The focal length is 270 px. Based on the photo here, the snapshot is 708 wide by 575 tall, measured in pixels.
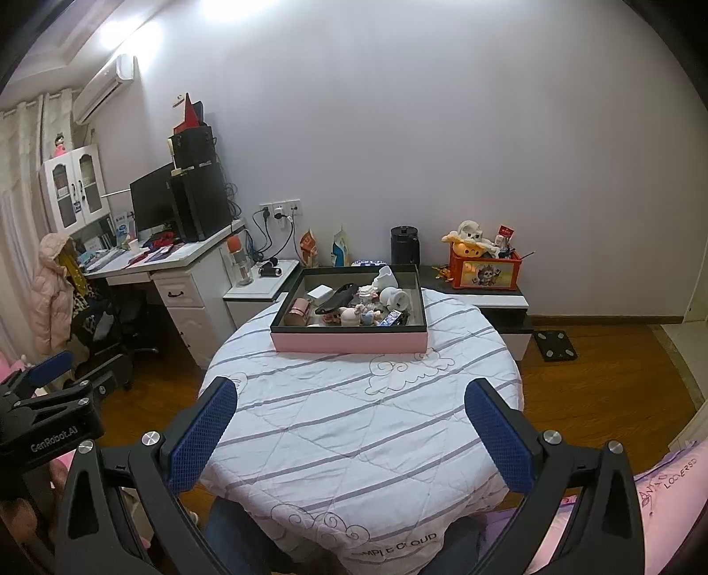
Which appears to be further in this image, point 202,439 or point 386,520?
point 386,520

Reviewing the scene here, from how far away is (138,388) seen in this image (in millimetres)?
1348

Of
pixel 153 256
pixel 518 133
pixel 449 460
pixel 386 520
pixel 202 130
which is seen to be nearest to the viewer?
pixel 386 520

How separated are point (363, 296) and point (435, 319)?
16.3 centimetres

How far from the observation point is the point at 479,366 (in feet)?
1.364

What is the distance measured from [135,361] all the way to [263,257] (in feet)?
4.351

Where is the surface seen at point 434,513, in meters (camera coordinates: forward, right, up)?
(0.240, 0.100, -0.248)

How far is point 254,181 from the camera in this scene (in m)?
1.340

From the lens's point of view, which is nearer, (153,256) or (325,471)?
(325,471)

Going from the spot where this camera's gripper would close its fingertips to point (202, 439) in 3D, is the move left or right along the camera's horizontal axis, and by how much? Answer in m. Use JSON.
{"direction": "left", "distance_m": 0.053}

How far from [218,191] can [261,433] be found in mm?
1335

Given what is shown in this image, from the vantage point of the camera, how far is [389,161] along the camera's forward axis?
3.839ft

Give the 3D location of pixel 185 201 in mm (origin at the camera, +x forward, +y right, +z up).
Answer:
(1093, -801, 499)

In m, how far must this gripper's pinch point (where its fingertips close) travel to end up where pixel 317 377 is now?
0.334

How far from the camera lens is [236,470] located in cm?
30.5

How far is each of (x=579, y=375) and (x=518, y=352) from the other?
47.4 centimetres

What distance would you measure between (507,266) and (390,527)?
3.820ft

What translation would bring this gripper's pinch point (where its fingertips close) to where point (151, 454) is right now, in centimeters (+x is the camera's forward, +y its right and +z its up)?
(-7.3, -6.0, -0.9)

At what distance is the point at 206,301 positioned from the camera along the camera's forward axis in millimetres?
1190

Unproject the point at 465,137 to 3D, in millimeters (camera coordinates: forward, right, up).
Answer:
(1022, 546, 779)

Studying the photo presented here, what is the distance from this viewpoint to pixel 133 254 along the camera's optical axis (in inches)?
52.31

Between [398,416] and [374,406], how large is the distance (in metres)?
0.040

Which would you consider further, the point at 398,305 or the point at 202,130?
the point at 202,130

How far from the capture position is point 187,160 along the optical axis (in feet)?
3.365

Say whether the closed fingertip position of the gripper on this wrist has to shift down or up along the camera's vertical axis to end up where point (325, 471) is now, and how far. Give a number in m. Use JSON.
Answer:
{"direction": "down", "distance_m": 0.178}

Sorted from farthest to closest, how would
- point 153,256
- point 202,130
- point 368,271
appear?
point 153,256 > point 202,130 > point 368,271

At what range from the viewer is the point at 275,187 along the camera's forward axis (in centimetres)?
134.3
